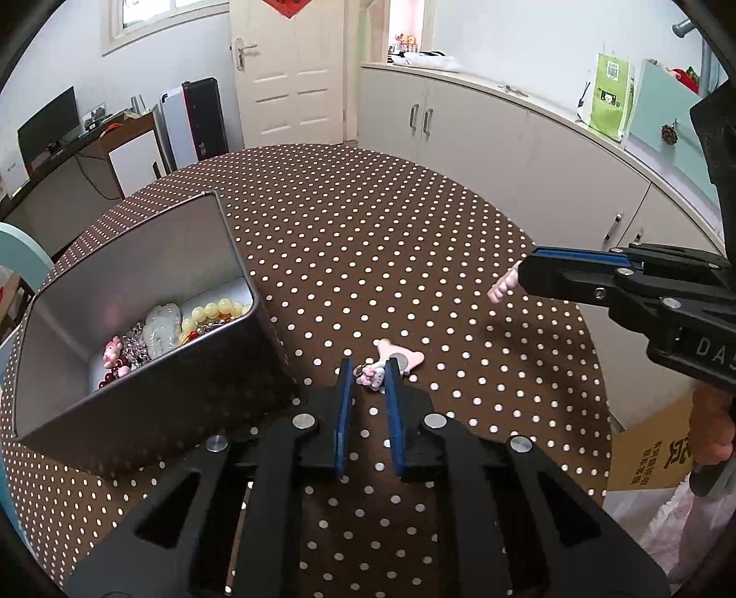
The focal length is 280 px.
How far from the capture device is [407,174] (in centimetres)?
27.1

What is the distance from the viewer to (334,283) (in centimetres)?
17.0

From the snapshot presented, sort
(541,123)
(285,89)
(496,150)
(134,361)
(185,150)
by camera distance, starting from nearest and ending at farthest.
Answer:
(134,361), (541,123), (496,150), (185,150), (285,89)

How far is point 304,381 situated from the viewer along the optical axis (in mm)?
130

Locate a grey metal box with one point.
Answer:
[229, 257]

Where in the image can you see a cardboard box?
(652, 455)

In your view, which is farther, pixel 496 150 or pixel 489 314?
pixel 496 150

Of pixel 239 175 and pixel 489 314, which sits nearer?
pixel 489 314

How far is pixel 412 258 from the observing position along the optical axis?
0.621 feet

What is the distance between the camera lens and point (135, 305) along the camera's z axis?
13.0 centimetres

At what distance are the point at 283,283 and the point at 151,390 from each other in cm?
11.2

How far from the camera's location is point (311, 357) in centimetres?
13.8

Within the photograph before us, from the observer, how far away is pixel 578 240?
60.0cm

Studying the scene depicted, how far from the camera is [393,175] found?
267mm

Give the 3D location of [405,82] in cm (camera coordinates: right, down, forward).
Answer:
(13.2, -78.0, 80.1)

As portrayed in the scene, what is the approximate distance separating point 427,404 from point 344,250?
129mm

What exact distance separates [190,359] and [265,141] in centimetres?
215.9

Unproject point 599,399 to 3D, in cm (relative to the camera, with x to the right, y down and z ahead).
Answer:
(13.8, 6.1, 11.9)

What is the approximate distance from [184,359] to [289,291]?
0.100m
